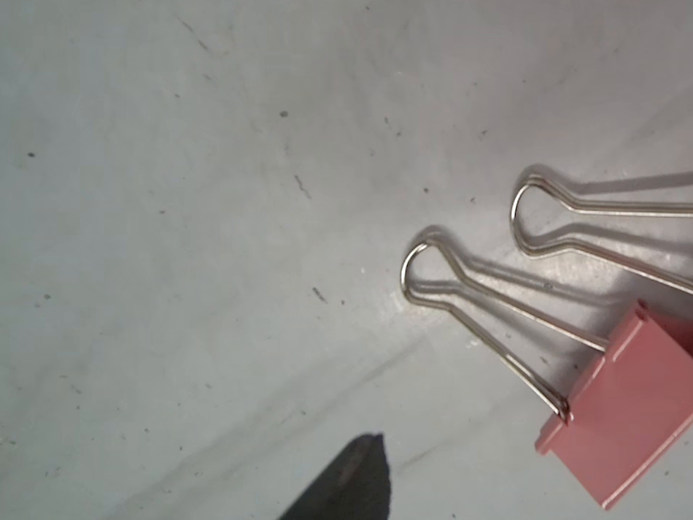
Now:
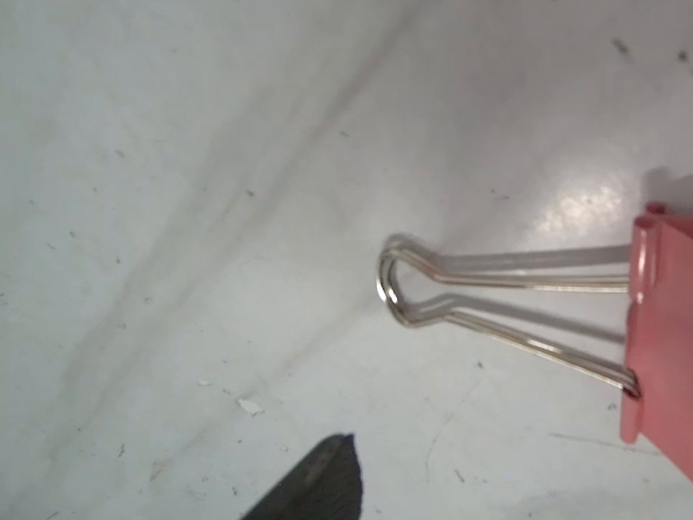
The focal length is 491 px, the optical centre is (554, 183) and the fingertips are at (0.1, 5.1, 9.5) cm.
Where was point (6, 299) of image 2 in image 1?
[60, 471]
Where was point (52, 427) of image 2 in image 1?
out of view
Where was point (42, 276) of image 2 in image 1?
[106, 457]
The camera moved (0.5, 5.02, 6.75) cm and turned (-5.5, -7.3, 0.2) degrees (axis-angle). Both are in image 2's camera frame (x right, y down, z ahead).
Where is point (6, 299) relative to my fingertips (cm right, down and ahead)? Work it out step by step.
In image 1: (60, 471)
Lens distortion: small
Corrected for the turn = (60, 471) rotated by (5.5, 7.3, -0.2) degrees = (191, 387)
Parallax in x = 191 - 6 = 185 px
Pixels from centre = 191 - 554 = -363 px
Depth = (focal length · move right - pixels from centre · move ahead) / parallax = (491 · 0.5 - (-363) · 6.75) / 185 = (245.5 - (-2450.25)) / 185 = 2695.75 / 185 = 14.6 cm
Right of the camera ≈ -16.4 cm
Down from the camera ≈ 3.2 cm
Offset = (right, down, depth) - fingertips = (-16.4, 3.2, 14.6) - (0.1, 5.1, 9.5) = (-16.5, -1.9, 5.1) cm
Would the fingertips close on that exact spot? no
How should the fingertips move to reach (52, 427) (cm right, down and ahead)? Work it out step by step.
In image 1: out of view, so can't triangulate
Depth by eye ≈ 18.8 cm
Right of the camera ≈ -19.3 cm
Down from the camera ≈ 8.7 cm
Offset = (right, down, depth) - fingertips = (-19.3, 8.7, 18.8) - (0.1, 5.1, 9.5) = (-19.4, 3.6, 9.3) cm
Would the fingertips close on that exact spot? no
